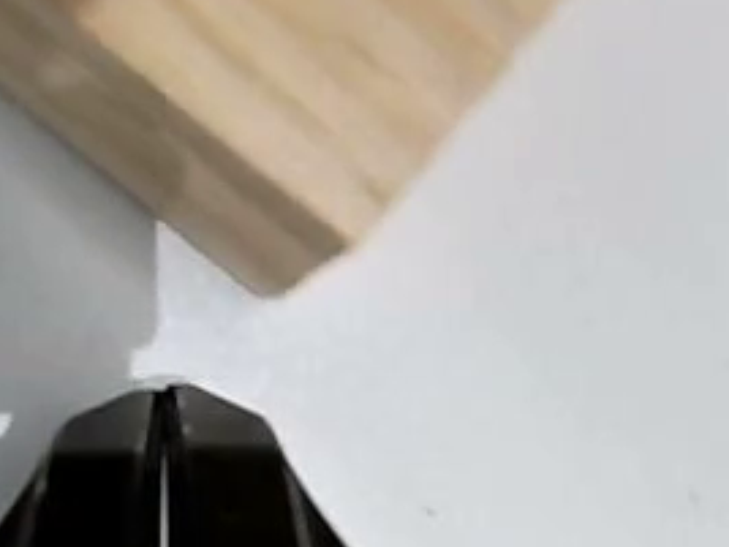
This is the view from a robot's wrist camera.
Distance (the spot at pixel (x=232, y=104), the spot at pixel (x=520, y=444)) (centimeters): 6.5
the spot at pixel (x=561, y=161) depth value (centimeters): 12.8
depth at the spot at pixel (x=714, y=200) (centimeters): 13.8
true distance the spot at pixel (x=594, y=336) to the spot at pixel (x=126, y=96) (centimeters): 7.6
the spot at pixel (x=714, y=200) ↔ the spot at pixel (x=561, y=161) distance (centimeters): 2.5
which farther the spot at pixel (x=126, y=96) vs the spot at pixel (x=520, y=444): spot at pixel (x=520, y=444)
the spot at pixel (x=85, y=434) depth estimate (centimeters): 8.0
